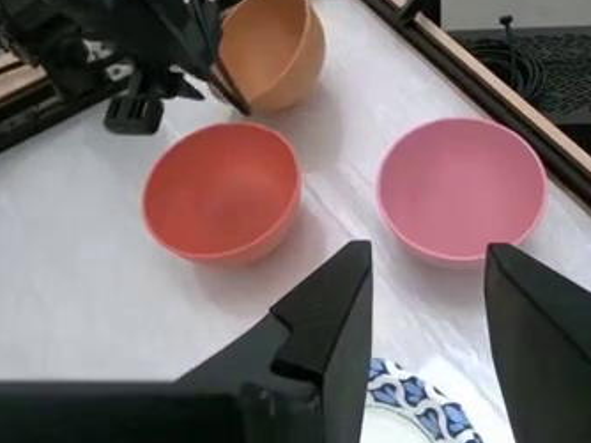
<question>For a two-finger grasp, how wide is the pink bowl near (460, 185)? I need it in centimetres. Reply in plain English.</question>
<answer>15.1 cm</answer>
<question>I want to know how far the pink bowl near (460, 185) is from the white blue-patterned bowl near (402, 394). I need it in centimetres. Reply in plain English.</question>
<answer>approx 21.9 cm</answer>
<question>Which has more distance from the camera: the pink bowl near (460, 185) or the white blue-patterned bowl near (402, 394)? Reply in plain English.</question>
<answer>The pink bowl sits farther back.</answer>
